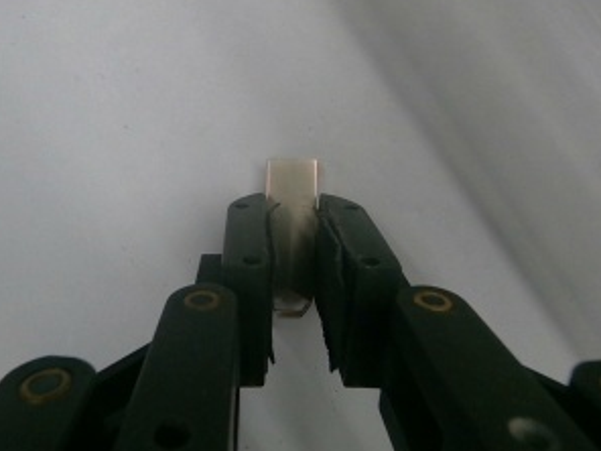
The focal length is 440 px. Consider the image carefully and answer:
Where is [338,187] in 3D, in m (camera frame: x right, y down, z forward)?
(0.009, -0.009, 0.112)

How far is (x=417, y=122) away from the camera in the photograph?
11.7cm

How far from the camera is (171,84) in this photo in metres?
0.111

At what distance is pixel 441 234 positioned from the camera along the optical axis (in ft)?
0.382

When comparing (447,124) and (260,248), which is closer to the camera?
(260,248)

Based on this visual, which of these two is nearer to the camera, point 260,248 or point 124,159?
point 260,248

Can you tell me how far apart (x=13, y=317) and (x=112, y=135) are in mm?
53

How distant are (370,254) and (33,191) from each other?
8.6 centimetres

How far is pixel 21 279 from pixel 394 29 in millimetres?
116

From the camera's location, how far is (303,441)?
0.366 ft

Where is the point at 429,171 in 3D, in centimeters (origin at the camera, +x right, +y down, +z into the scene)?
(3.3, -1.4, 11.7)

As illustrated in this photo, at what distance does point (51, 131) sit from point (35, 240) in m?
0.029

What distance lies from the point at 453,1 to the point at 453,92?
0.080 ft

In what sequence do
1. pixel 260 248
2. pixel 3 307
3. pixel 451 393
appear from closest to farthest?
pixel 451 393 < pixel 260 248 < pixel 3 307

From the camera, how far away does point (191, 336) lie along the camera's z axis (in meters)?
0.063

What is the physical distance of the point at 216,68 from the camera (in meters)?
0.112

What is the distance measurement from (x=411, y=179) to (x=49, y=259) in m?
0.095

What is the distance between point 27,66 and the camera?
10.8 centimetres

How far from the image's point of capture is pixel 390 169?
0.116 m

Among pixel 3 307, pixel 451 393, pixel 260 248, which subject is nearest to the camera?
pixel 451 393

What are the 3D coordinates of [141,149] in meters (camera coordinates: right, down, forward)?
(-0.041, -0.020, 0.110)

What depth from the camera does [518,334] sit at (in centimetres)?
11.7
